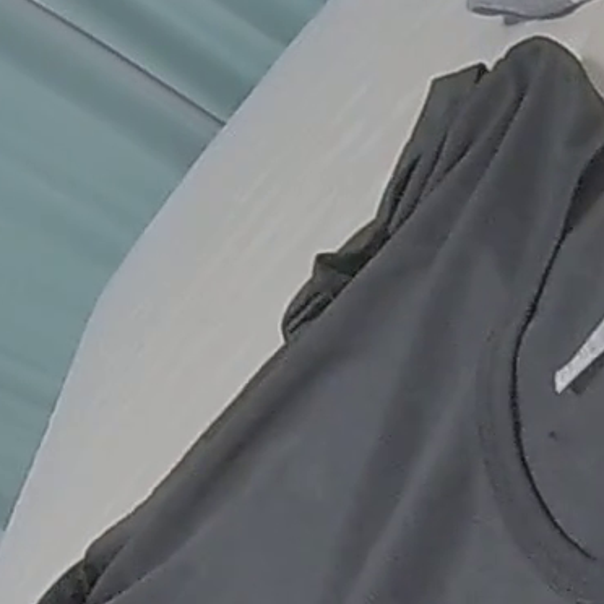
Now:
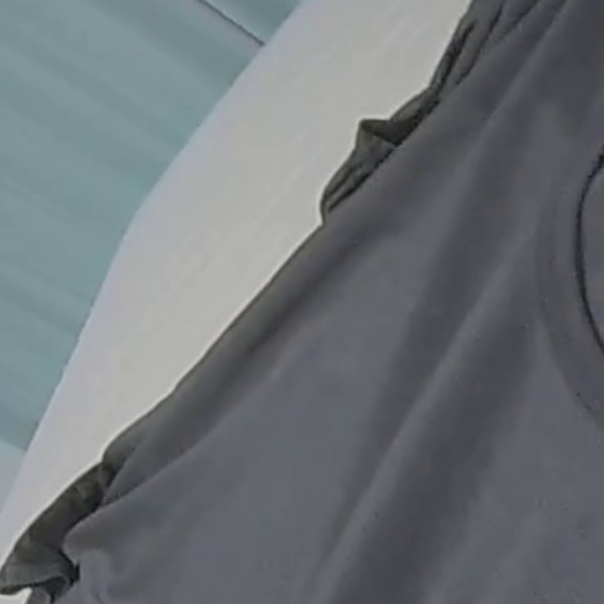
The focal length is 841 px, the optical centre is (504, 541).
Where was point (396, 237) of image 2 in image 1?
[354, 363]
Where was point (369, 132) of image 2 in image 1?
[324, 264]
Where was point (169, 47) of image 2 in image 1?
[127, 129]
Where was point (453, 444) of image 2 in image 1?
[411, 576]
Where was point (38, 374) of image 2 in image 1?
[10, 452]
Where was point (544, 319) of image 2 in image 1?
[485, 463]
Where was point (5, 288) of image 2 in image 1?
out of view
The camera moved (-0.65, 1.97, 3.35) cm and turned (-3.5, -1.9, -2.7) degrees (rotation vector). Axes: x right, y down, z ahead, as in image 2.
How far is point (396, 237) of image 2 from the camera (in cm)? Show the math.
In image 1: (354, 363)
Lens distortion: too large to triangulate
Depth ≈ 31.9 cm
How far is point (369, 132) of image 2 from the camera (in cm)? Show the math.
In image 1: (324, 264)
Lens distortion: too large to triangulate
Depth ≈ 33.0 cm
